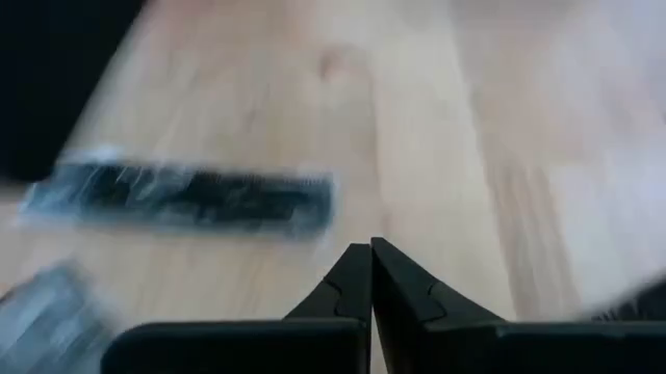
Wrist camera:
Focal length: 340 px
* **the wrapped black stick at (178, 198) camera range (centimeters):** 13.8
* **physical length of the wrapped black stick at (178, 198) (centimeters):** 12.6
